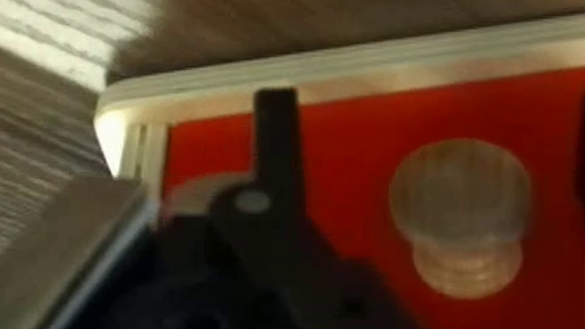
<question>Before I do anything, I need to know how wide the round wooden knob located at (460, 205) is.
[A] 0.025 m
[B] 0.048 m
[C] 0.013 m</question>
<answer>[A] 0.025 m</answer>
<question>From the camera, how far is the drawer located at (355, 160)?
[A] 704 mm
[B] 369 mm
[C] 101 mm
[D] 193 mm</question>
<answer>[D] 193 mm</answer>
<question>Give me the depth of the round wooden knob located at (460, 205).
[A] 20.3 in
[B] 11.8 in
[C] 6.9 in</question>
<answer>[C] 6.9 in</answer>
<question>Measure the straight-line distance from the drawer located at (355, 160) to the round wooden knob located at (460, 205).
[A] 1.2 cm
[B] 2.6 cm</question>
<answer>[B] 2.6 cm</answer>
